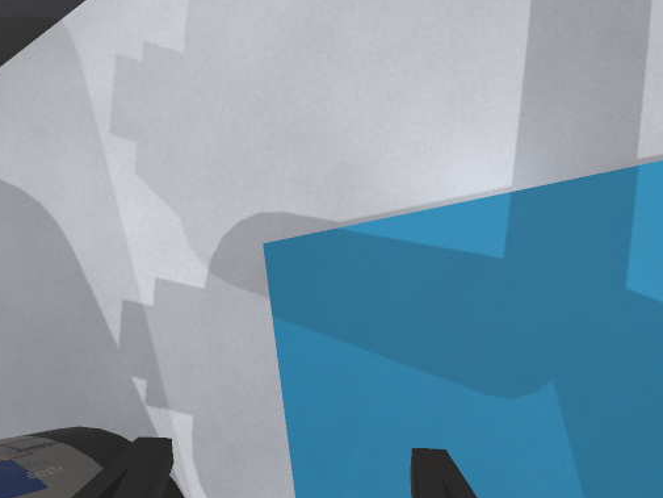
Question: Distance from the tile at column 523, row 384 to pixel column 646, row 438?
Answer: approximately 2.1cm

Question: Any idea how far pixel column 231, row 259 is from pixel column 645, row 184?
Answer: approximately 8.0cm

Question: Now determine: pixel column 231, row 259 or the tile at column 523, row 384, which is farther from the camera?
Answer: pixel column 231, row 259

Question: How far off is pixel column 582, row 427 from whoever took this picture?
Answer: approximately 12.3cm

Question: Under 20cm from the camera, pixel column 424, row 333?
Answer: yes

Question: Depth to pixel column 646, row 438, please.
Answer: approximately 11.9cm

Question: depth from camera for pixel column 582, row 259
Answer: approximately 12.5cm

Question: How much is the distance from pixel column 577, row 492 to pixel column 424, row 333?
Answer: approximately 3.7cm

